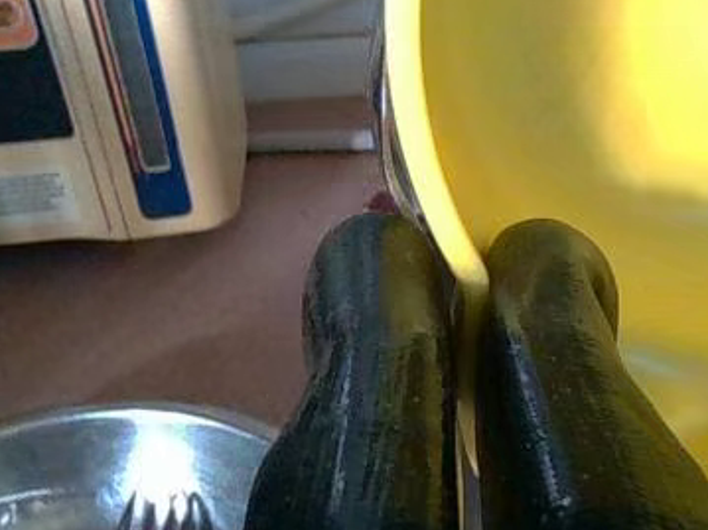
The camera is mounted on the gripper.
Out of point <673, 477> and point <539, 119>, which one is the farther away?
Point <539, 119>.
Between point <342, 302> and point <685, 359>, how far is it?
7.1 cm.
Need depth of point <342, 302> from the camera.
8.4 cm.
Give me the depth of point <685, 359>.
12.7 cm.
Find the depth of point <56, 186>.
28.8 cm.
